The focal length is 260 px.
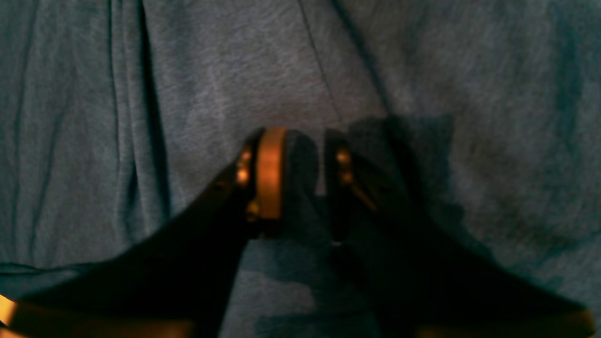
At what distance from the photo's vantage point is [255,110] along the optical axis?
0.421ft

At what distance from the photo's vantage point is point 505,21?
9.3cm

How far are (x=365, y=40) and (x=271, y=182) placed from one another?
71mm

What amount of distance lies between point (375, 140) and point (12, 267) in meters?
0.345

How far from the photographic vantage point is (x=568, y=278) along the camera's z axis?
10.3 centimetres

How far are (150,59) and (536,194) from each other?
19.2 cm

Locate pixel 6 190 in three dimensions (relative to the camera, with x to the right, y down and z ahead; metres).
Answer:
(-0.248, 0.018, 0.211)

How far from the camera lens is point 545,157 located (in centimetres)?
10.1

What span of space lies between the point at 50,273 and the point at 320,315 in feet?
0.769

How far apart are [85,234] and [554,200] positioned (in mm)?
280

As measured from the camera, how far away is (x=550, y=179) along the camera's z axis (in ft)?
0.337

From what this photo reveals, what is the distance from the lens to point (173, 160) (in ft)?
0.491

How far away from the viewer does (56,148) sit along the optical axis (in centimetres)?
17.4

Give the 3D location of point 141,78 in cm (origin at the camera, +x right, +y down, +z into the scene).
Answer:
(-8.5, -4.8, 13.6)

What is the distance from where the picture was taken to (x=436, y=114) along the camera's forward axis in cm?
10.7

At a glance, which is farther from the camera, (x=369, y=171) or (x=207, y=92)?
(x=207, y=92)

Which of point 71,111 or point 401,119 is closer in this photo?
point 401,119

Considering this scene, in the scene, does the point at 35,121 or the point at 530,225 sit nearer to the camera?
the point at 530,225

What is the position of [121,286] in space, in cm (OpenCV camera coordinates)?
(-3.4, 2.2, 4.9)

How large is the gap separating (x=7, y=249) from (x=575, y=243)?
1.366ft

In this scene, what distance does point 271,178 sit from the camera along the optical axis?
0.091 metres
